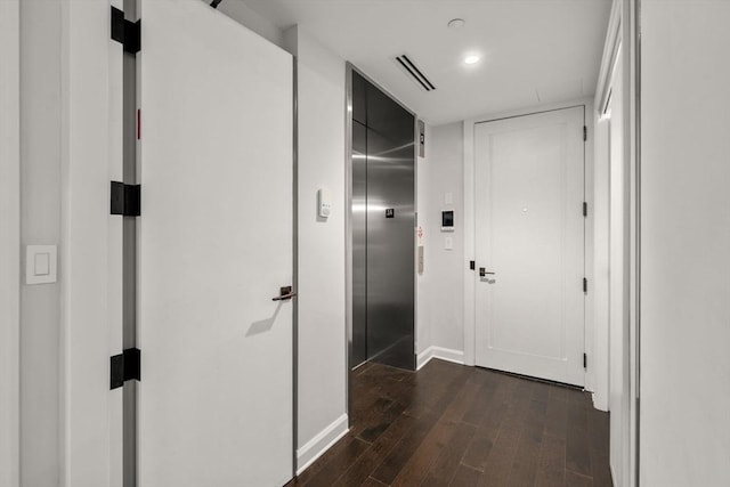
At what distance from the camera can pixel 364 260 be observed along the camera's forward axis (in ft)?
11.7

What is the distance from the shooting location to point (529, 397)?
2893 millimetres

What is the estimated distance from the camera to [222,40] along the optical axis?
1.53 meters

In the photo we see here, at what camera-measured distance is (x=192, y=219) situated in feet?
4.62

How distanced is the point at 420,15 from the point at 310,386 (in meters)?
2.24

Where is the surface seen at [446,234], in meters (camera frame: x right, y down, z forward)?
(0.89, -0.10, 3.73)

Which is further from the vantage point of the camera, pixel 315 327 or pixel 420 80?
pixel 420 80

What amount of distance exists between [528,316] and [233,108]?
10.1 feet

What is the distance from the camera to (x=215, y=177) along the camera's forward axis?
150 cm

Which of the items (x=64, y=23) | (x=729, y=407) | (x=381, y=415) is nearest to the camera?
(x=729, y=407)

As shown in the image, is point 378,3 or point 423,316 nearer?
point 378,3

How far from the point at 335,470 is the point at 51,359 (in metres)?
1.53

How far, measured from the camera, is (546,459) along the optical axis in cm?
209

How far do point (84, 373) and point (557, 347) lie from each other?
342cm

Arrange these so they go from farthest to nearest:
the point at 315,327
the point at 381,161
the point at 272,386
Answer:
the point at 381,161
the point at 315,327
the point at 272,386

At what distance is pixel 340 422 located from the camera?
2.32 m

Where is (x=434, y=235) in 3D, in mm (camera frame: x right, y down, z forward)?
(764, -88, 3799)

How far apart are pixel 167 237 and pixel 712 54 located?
1527mm

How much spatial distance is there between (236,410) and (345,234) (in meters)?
1.23

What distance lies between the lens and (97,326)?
1153mm

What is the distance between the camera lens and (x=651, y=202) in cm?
90

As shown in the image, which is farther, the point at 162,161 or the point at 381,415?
the point at 381,415

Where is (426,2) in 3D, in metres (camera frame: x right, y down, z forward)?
(0.32, -1.26, 1.80)
